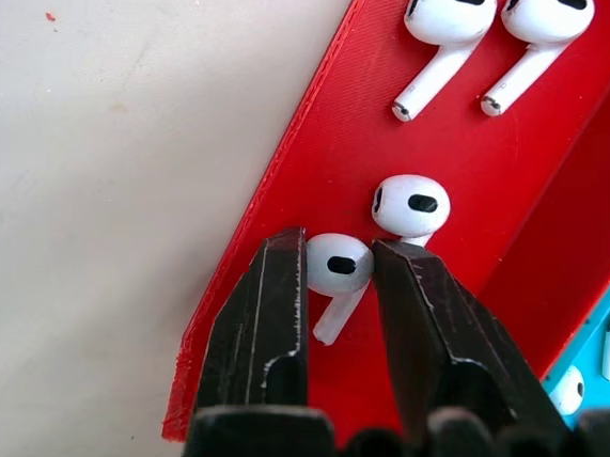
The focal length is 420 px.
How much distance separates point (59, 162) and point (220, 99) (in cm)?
3.8

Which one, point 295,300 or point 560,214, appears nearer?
point 295,300

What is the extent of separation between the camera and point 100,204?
9.6cm

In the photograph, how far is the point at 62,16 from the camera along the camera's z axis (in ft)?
0.281

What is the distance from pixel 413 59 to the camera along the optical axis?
0.098 meters

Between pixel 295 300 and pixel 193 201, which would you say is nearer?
pixel 295 300

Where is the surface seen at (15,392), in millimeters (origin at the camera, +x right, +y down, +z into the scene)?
(-71, 41, 105)

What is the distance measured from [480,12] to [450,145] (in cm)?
3.2

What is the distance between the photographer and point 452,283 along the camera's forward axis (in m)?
0.076

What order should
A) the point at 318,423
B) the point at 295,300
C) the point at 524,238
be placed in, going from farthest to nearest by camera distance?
1. the point at 524,238
2. the point at 295,300
3. the point at 318,423

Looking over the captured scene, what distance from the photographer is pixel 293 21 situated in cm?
9.3

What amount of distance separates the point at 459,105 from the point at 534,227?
0.132ft

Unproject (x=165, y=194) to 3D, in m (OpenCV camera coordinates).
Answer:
(-0.032, -0.008, 0.098)

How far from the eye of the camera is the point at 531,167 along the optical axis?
11.2 centimetres

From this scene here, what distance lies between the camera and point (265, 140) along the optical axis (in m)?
0.098

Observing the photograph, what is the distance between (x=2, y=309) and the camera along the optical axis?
3.90 inches

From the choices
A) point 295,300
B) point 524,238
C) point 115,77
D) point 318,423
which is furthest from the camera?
point 524,238

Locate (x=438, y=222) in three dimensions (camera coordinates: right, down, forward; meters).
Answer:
(0.032, -0.001, 0.099)

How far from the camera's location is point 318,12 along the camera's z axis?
93 mm

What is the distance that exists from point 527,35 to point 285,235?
72 millimetres

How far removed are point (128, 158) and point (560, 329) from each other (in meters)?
0.107
